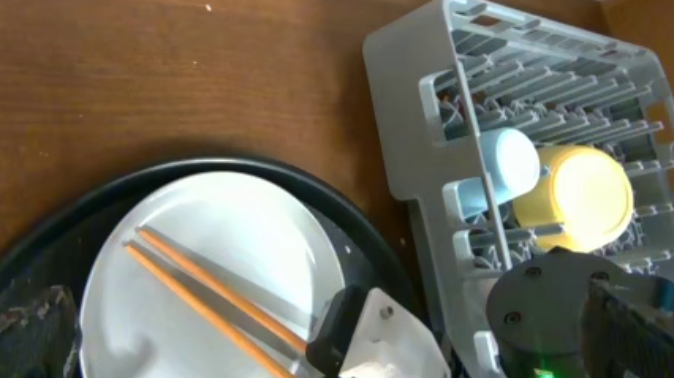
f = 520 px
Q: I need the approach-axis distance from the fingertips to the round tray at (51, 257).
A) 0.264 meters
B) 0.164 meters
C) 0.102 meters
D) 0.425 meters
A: B) 0.164 meters
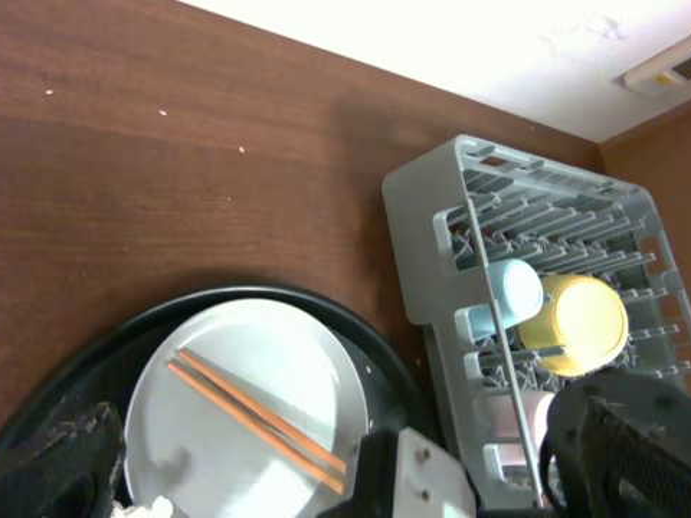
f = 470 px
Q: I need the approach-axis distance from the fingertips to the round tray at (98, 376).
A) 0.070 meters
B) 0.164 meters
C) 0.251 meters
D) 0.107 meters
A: B) 0.164 meters
